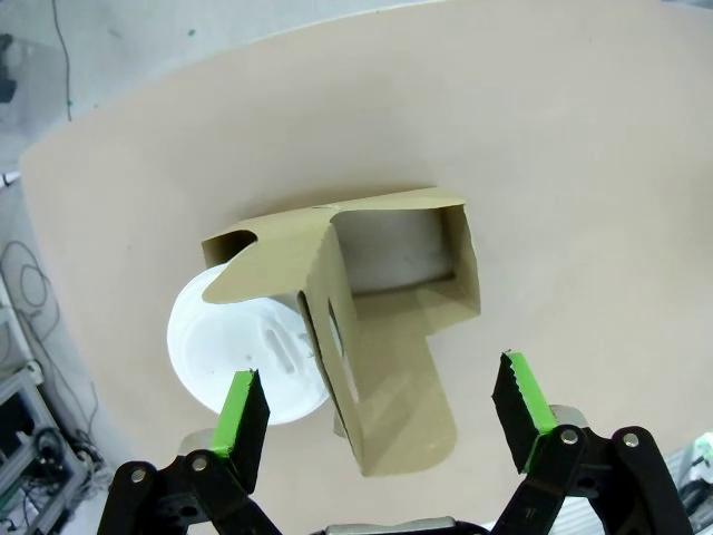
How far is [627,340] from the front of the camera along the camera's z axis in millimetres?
374

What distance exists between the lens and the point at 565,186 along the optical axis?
1.090ft

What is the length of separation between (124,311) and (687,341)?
655 millimetres

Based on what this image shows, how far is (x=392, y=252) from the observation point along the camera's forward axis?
35.3cm

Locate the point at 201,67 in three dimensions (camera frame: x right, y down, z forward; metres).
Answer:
(-0.138, -0.184, 0.310)

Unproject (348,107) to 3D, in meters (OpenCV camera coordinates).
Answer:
(-0.007, -0.139, 0.320)

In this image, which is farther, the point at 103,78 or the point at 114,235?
the point at 103,78

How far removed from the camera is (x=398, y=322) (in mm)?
326

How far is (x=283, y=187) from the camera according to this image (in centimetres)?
33.9

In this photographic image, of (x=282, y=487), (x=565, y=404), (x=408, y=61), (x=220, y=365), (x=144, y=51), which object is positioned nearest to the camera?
(x=220, y=365)

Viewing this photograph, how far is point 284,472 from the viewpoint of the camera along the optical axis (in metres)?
0.426

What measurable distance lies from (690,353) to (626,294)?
0.161 m

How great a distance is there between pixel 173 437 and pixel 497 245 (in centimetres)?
41.4

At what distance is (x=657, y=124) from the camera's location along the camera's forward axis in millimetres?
309

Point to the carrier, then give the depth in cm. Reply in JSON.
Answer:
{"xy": [390, 279], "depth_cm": 36.0}

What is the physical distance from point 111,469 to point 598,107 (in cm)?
221.5

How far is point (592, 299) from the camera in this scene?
1.186ft

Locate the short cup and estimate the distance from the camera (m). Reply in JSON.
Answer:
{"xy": [240, 346], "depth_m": 0.186}
